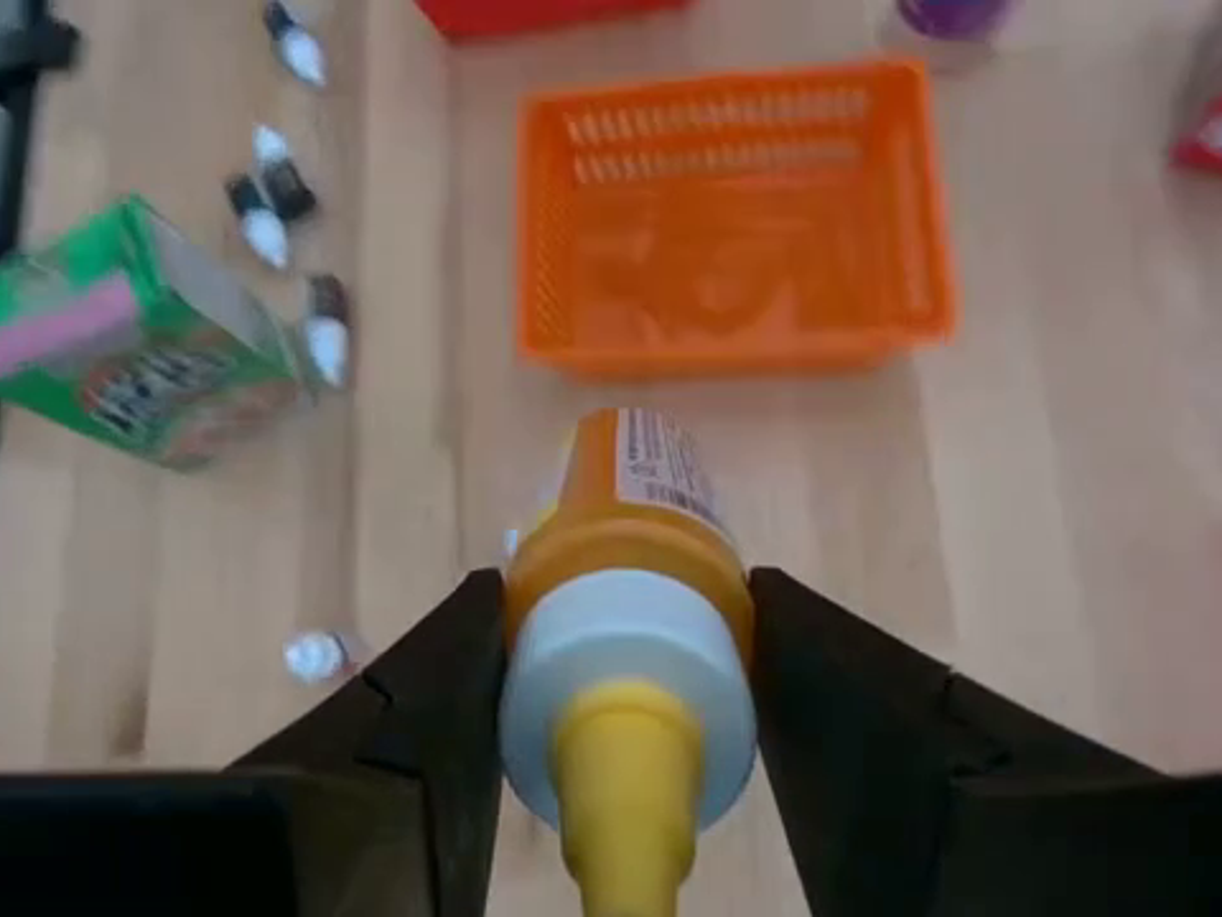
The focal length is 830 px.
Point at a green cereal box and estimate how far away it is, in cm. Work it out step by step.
Pixel: (110, 332)
Edges: (26, 407), (238, 280)
Size in the image = sqrt((238 - 26)^2 + (407 - 280)^2) = 247 px
True size ≈ 8.6 cm
Distance from the camera = focal length * true size / size in the image = 830 * 8.6 / 247 = 28.9 cm
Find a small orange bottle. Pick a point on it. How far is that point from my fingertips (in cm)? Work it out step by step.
Where the fingertips would meet: at (620, 605), depth ≈ 10.9 cm
Small orange bottle: at (625, 724), depth ≈ 7.8 cm
Ahead = object depth - fingertip depth = 7.8 - 10.9 = -3.1 cm
Right of the fingertips ≈ -0.3 cm
Down from the fingertips ≈ 0.6 cm
Distance = sqrt(ahead^2 + right^2 + down^2) = sqrt((-3.1)^2 + (-0.3)^2 + 0.6^2) = 3.2 cm
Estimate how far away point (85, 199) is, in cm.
41.9
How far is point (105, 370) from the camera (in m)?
0.282
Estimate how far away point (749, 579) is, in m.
0.104
